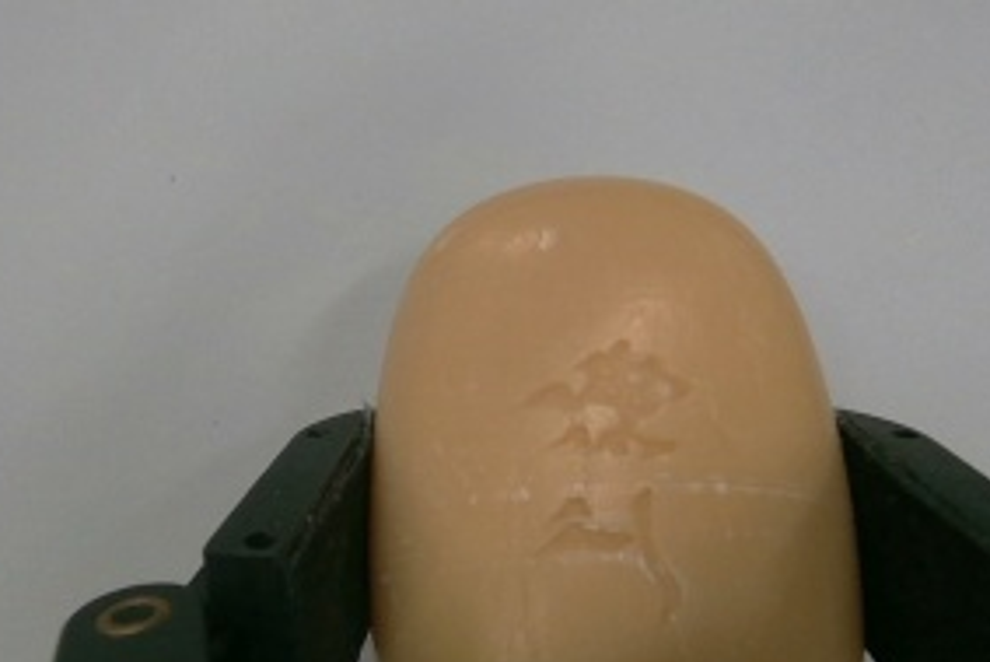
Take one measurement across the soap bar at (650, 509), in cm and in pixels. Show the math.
Actual size ≈ 5.3 cm
Endpoints: (376, 509), (848, 509)
Apparent size = 848 − 376 = 472 px
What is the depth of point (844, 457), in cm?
9.1
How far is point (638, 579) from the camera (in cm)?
7.5
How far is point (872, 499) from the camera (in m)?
0.085
